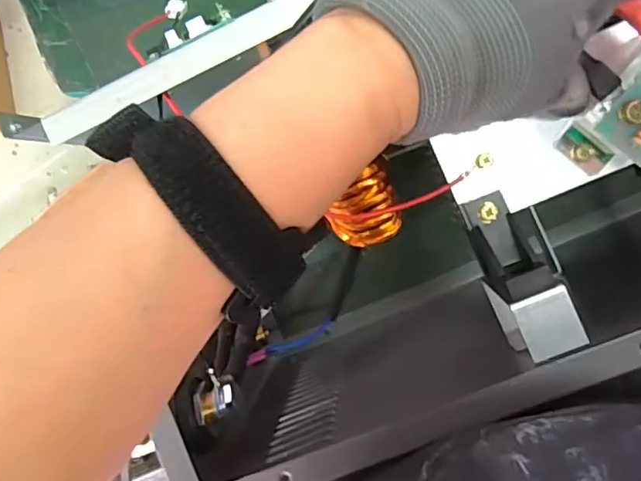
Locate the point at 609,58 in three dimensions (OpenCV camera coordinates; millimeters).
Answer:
(143, -91, 271)

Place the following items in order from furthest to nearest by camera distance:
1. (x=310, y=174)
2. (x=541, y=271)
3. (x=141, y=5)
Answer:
(x=141, y=5)
(x=541, y=271)
(x=310, y=174)

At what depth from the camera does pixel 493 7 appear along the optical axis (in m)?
0.177

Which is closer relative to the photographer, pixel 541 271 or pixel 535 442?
pixel 535 442

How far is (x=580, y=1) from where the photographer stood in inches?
7.23

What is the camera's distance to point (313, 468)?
10.50 inches

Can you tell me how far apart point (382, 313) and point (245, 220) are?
1.100ft

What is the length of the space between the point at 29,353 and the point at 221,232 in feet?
0.195

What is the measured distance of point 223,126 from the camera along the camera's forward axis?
0.539 ft

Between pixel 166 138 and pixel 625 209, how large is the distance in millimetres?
423

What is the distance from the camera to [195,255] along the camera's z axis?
158mm

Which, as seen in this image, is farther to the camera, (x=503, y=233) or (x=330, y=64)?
(x=503, y=233)

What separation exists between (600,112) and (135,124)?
0.672 ft

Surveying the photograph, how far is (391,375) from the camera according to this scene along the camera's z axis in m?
0.367

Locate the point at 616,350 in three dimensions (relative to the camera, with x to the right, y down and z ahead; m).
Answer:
(0.124, 0.044, 0.244)

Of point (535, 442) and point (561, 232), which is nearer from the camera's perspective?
point (535, 442)

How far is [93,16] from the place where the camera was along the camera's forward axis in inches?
18.67

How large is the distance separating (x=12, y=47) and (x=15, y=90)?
0.158 feet

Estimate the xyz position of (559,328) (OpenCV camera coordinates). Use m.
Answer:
(0.104, 0.037, 0.251)

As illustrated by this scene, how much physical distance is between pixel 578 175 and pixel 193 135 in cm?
20.7

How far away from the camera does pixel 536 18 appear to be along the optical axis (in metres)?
0.183

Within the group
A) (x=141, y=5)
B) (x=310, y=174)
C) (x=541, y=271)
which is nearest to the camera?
(x=310, y=174)

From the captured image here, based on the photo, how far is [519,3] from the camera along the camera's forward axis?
180mm
